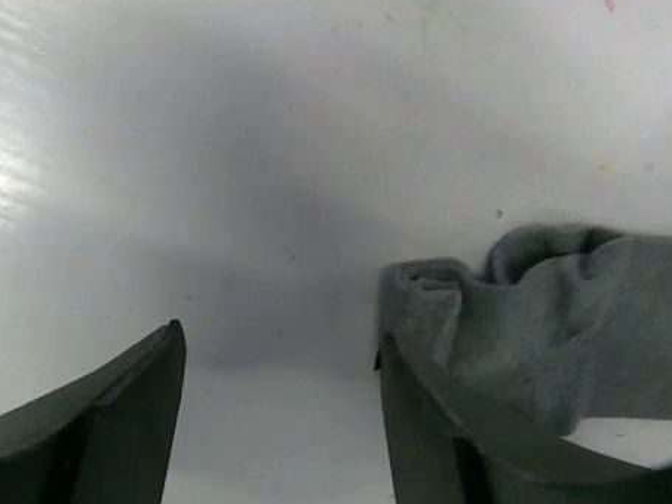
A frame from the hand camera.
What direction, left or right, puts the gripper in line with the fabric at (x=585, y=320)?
Right

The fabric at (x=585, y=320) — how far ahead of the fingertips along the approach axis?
Approx. 51 mm

